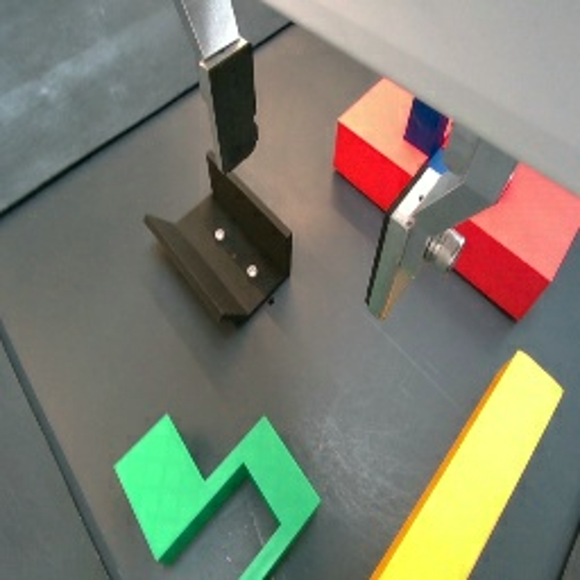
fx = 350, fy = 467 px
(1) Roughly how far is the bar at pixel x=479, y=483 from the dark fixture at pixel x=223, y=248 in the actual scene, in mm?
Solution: About 268mm apart.
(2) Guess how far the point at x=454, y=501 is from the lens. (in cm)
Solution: 23.5cm, roughly.
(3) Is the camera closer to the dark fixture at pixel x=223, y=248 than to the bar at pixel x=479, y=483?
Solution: No
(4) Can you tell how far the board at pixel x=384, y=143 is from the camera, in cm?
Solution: Somewhere near 36.4cm.
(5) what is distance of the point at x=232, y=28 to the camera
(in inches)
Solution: About 6.0in from the camera.
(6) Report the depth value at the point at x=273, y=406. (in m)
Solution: The depth is 0.301m.
